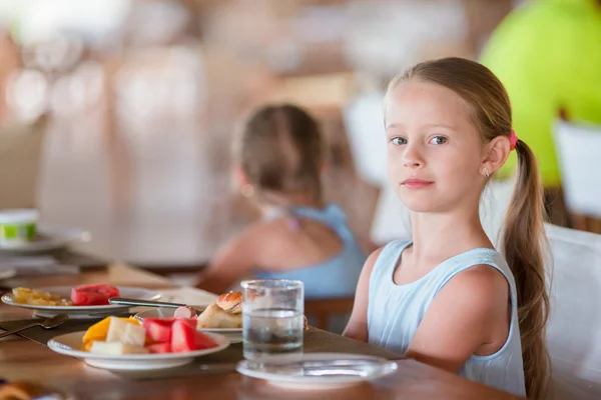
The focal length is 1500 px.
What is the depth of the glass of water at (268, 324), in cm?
171.6
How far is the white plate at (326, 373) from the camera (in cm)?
160.5
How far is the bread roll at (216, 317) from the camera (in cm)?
181.0
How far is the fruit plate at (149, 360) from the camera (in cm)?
164.8
